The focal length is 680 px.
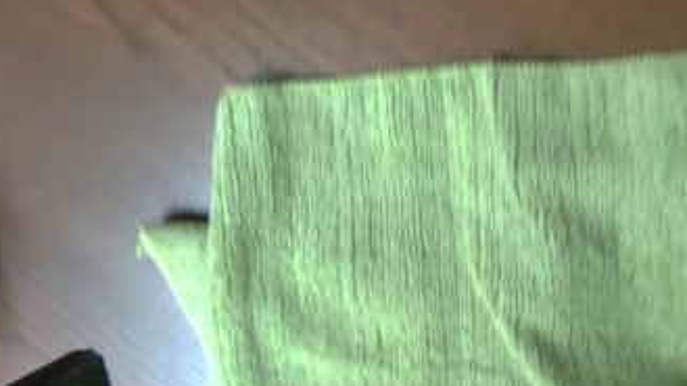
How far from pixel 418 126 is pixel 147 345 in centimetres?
18.8

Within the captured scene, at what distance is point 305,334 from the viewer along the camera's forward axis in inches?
13.25

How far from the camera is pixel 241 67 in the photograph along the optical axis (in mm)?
323

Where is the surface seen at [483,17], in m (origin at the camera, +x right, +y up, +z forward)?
(0.059, 0.074, 0.278)

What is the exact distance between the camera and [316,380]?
33.9 cm

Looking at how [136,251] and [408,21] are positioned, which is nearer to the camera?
[408,21]

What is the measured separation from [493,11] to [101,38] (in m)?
0.196

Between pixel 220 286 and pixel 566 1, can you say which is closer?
pixel 566 1

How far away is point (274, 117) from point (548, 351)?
0.535ft

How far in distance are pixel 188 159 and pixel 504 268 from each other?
16.1 centimetres

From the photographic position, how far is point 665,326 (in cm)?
27.4

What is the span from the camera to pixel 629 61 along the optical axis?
25.9 centimetres

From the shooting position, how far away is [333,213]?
0.319m

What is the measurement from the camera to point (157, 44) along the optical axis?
0.337 m

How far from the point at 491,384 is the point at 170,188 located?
0.597ft

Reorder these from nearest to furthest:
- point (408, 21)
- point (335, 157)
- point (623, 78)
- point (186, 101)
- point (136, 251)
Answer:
point (623, 78)
point (408, 21)
point (335, 157)
point (186, 101)
point (136, 251)

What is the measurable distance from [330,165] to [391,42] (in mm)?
63

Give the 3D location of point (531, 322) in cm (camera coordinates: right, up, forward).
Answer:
(8.3, -5.7, 29.4)

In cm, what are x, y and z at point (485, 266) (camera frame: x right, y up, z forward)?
(6.3, -3.2, 29.7)

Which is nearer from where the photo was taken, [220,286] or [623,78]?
[623,78]

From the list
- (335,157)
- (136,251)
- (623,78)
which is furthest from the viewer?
(136,251)

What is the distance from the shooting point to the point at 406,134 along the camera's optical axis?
0.299m

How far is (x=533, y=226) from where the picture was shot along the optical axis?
11.25 inches
